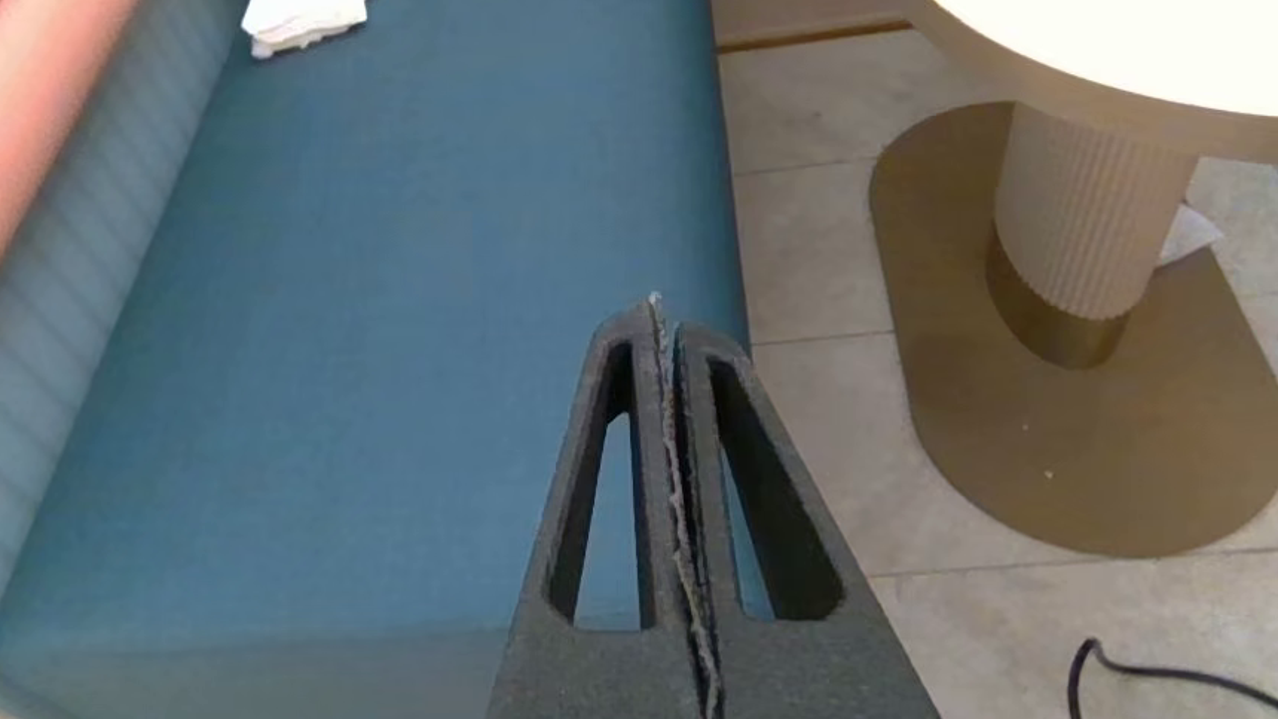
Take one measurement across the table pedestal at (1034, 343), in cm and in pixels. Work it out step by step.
Physical size ≈ 38.3 cm
Opposite edges: (909, 390), (1221, 274)
Size in the image = √((1221 - 909)² + (390 - 274)²) = 333 px
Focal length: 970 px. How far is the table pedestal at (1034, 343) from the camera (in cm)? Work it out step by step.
Depth = focal length · physical size / size in the image = 970 · 38.3 / 333 = 111.6 cm
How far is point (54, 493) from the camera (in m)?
0.783
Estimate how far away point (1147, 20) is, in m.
0.377
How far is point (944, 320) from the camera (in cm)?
113.0
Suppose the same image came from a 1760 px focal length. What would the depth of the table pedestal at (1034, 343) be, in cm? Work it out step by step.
Depth = focal length · physical size / size in the image = 1760 · 38.3 / 333 = 202.4 cm
